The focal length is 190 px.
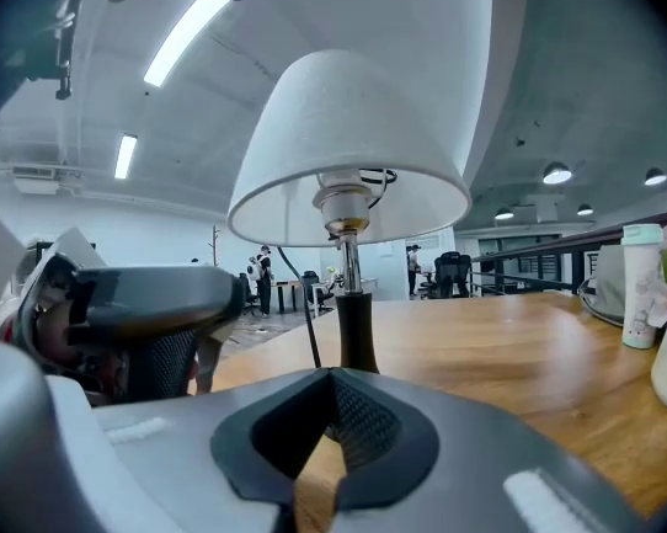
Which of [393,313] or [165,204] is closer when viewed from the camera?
[393,313]

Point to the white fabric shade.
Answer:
[350,147]

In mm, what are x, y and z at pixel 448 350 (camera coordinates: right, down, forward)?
(214, 154, 294)

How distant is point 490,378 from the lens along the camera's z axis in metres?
0.18

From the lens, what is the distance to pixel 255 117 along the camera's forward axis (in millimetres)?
2413

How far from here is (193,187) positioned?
12.718 feet

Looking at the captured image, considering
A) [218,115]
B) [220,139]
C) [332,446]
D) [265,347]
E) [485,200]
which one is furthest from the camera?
[485,200]

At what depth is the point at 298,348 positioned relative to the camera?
0.38 metres

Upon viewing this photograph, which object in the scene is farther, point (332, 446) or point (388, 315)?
point (388, 315)

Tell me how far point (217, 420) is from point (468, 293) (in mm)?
2958

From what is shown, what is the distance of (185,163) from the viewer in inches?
116.48

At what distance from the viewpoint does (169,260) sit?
10.973ft

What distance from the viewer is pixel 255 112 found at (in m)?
2.31

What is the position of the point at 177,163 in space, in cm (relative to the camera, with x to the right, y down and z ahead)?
(-317.3, -214.8, 287.9)

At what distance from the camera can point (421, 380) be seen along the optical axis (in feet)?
0.72

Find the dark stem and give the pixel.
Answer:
(358, 325)

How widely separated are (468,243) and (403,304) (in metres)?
5.72

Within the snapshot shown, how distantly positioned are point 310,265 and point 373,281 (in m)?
1.67

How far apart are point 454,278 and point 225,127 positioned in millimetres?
4277
